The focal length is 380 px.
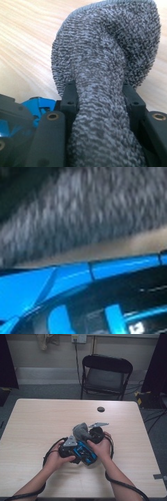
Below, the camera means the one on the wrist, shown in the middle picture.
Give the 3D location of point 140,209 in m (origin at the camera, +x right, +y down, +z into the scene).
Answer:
(0.017, -0.012, 0.114)

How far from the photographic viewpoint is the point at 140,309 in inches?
3.87

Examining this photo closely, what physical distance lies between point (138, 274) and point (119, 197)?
0.94 inches

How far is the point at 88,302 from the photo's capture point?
109 mm

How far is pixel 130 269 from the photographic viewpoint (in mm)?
119

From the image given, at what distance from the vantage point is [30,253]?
11.9 cm

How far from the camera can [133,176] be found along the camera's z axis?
0.354 ft

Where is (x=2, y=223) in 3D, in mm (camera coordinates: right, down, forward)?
(-23, -8, 112)

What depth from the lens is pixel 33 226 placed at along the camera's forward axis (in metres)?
0.113

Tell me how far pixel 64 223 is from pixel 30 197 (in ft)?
0.042

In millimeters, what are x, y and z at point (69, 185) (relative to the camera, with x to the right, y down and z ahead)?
(-4, -18, 107)

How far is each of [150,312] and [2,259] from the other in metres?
0.050

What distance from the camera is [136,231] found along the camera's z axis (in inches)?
4.70

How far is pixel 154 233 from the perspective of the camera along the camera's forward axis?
0.169 metres

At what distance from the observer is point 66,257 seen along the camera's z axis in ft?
0.516
